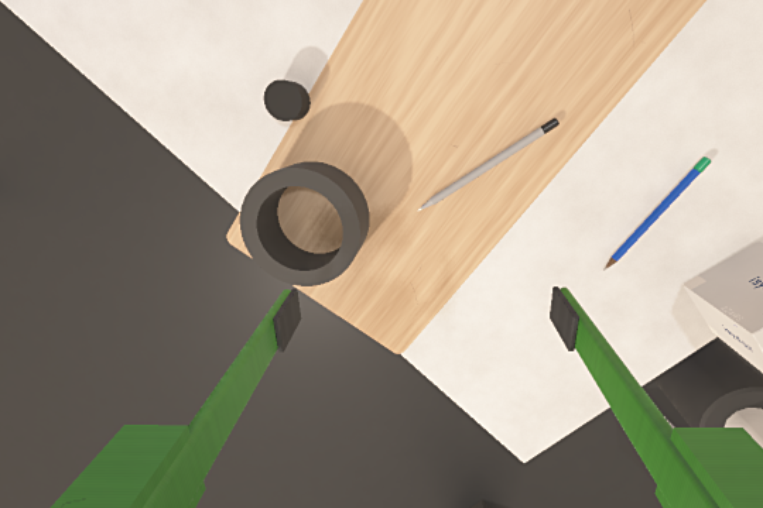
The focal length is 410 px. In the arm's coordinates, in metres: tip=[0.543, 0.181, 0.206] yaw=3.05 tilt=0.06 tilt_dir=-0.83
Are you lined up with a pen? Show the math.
Pen: at (492, 162)
Where the gripper would land: (434, 191)
Gap right in the picture ≈ 0.051 m
Gap up in the picture ≈ 0.026 m
Picture right, in the arm's axes = (cos(yaw), sin(yaw)) = (cos(3.05), sin(3.05)) = (-0.996, 0.091)
Picture up, in the arm's axes = (-sin(yaw), cos(yaw)) = (-0.091, -0.996)
Move = gap right × picture right + gap up × picture up = 0.051 × (-0.996, 0.091) + 0.026 × (-0.091, -0.996) = (-0.053, -0.021) m
New position = tip + move = (0.543, 0.181) + (-0.053, -0.021) = (0.490, 0.160) m
Distance to move = √((-0.053)² + (-0.021)²) = 0.057 m
Lined up (within 0.02 m)? 0.057 ≥ 0.02, so no
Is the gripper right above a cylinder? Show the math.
Cylinder: at (287, 100)
Where the gripper would land: (434, 191)
Gap right in the picture ≈ -0.123 m
Gap up in the picture ≈ 0.081 m
Picture right, in the arm's axes = (cos(yaw), sin(yaw)) = (cos(3.05), sin(3.05)) = (-0.996, 0.091)
Picture up, in the arm's axes = (-sin(yaw), cos(yaw)) = (-0.091, -0.996)
Move = gap right × picture right + gap up × picture up = -0.123 × (-0.996, 0.091) + 0.081 × (-0.091, -0.996) = (0.115, -0.092) m
New position = tip + move = (0.543, 0.181) + (0.115, -0.092) = (0.658, 0.089) m
Distance to move = √(0.115² + (-0.092)²) = 0.147 m
Lined up (within 0.02 m)? 0.147 ≥ 0.02, so no
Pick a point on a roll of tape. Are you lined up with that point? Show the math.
Roll of tape: at (273, 237)
Where the gripper would land: (434, 191)
Gap right in the picture ≈ -0.150 m
Gap up in the picture ≈ -0.039 m
Picture right, in the arm's axes = (cos(yaw), sin(yaw)) = (cos(3.05), sin(3.05)) = (-0.996, 0.091)
Picture up, in the arm's axes = (-sin(yaw), cos(yaw)) = (-0.091, -0.996)
Move = gap right × picture right + gap up × picture up = -0.150 × (-0.996, 0.091) + (-0.039) × (-0.091, -0.996) = (0.153, 0.025) m
New position = tip + move = (0.543, 0.181) + (0.153, 0.025) = (0.696, 0.206) m
Distance to move = √(0.153² + 0.025²) = 0.155 m
Lined up (within 0.02 m)? 0.155 ≥ 0.02, so no
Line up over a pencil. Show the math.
Pencil: at (660, 209)
Where the gripper would land: (434, 191)
Gap right in the picture ≈ 0.200 m
Gap up in the picture ≈ -0.017 m
Picture right, in the arm's axes = (cos(yaw), sin(yaw)) = (cos(3.05), sin(3.05)) = (-0.996, 0.091)
Picture up, in the arm's axes = (-sin(yaw), cos(yaw)) = (-0.091, -0.996)
Move = gap right × picture right + gap up × picture up = 0.200 × (-0.996, 0.091) + (-0.017) × (-0.091, -0.996) = (-0.198, 0.035) m
New position = tip + move = (0.543, 0.181) + (-0.198, 0.035) = (0.345, 0.216) m
Distance to move = √((-0.198)² + 0.035²) = 0.201 m
Lined up before moving (within 0.02 m)? 0.201 ≥ 0.02, so no
